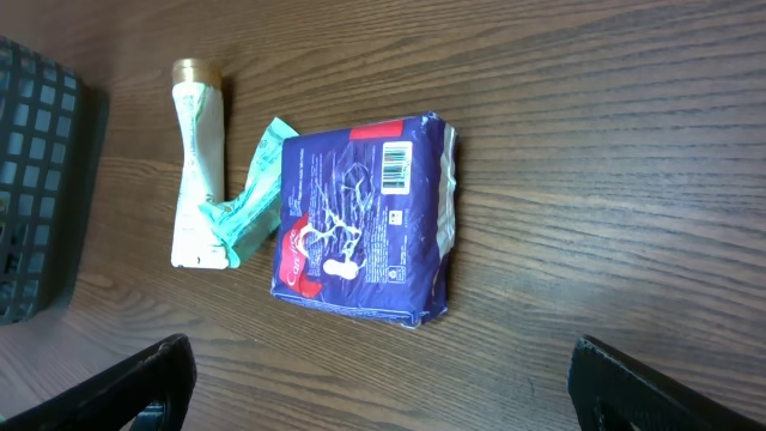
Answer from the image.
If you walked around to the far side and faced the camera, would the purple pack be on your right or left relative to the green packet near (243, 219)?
left
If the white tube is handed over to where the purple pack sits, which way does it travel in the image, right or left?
right
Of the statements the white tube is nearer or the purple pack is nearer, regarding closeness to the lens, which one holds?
the purple pack is nearer
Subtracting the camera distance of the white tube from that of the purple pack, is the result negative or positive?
negative
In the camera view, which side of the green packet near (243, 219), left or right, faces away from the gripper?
left
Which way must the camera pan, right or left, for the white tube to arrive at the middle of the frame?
left
